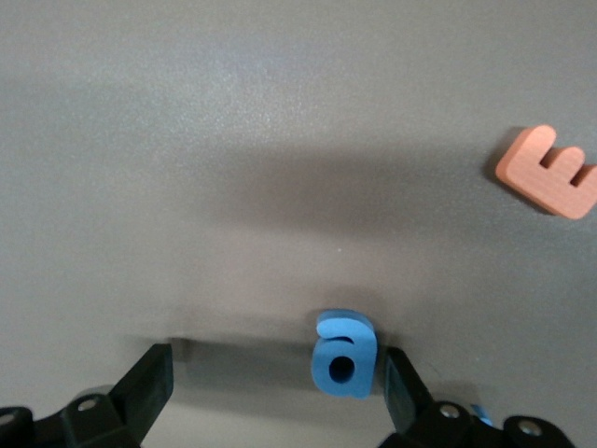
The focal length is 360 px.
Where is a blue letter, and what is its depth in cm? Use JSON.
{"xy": [342, 368], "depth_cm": 14.4}
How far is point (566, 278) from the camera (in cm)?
13.2
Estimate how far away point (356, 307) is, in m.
0.140
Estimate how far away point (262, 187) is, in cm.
13.3
